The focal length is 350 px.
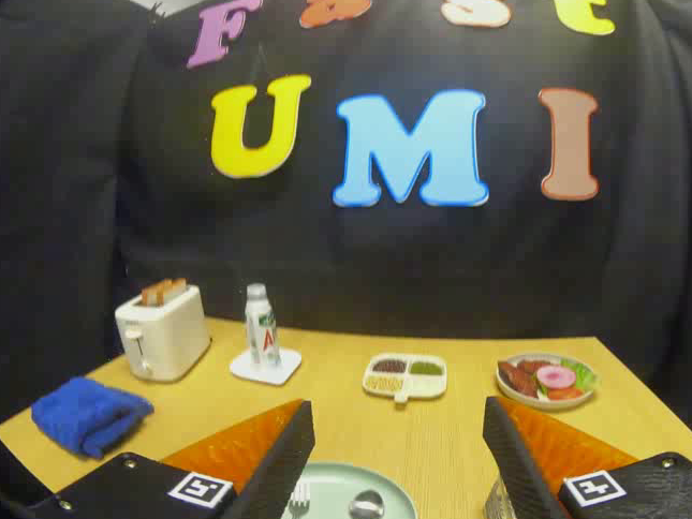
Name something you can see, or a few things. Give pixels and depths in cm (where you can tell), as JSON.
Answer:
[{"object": "divided tray", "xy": [406, 375], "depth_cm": 62.4}, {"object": "toaster", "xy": [163, 328], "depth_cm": 58.2}, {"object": "blue cloth", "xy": [90, 414]}, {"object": "wire cutlery holder", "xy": [501, 516]}, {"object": "wooden table", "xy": [440, 446], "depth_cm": 42.3}, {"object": "bottle", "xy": [262, 325], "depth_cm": 63.9}]

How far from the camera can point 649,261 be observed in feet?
1.980

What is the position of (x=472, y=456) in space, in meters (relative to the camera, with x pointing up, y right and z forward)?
(-0.313, 0.164, 0.389)

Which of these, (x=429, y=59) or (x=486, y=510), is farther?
(x=429, y=59)

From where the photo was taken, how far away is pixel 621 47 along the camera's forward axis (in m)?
0.537

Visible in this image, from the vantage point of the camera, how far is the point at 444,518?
0.278m

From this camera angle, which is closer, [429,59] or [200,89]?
[429,59]

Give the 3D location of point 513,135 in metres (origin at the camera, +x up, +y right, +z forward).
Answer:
(0.326, 0.366, 0.682)

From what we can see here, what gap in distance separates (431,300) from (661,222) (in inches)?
24.45

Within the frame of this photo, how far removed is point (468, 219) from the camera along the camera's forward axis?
743 mm

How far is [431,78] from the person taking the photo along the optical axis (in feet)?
2.329

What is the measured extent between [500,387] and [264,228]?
690mm

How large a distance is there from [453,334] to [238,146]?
0.784 meters

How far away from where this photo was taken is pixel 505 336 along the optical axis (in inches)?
30.10

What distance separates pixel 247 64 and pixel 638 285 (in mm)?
1242

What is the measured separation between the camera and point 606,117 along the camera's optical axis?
60.3cm

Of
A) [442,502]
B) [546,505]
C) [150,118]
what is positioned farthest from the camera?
[150,118]

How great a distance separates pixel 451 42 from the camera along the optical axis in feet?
2.232
